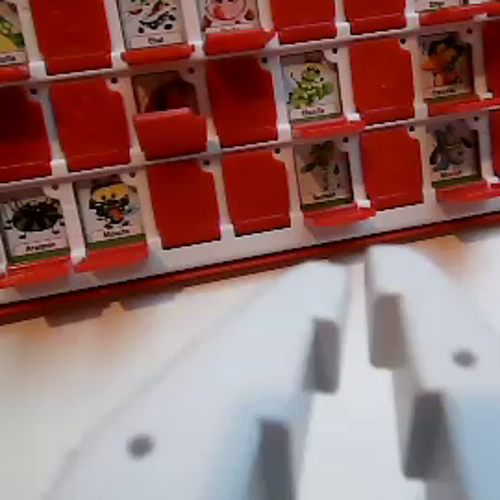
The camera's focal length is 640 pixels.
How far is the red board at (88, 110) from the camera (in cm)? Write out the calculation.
Physical size: about 3.5 cm
Edge pixels: (84, 80), (98, 166)
Size in the image = sqrt((98 - 84)^2 + (166 - 80)^2) = 87 px
Distance = focal length * physical size / size in the image = 640 * 3.5 / 87 = 25.7 cm
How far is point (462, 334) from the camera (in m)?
0.084
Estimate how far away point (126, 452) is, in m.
0.065
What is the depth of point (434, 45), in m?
0.288
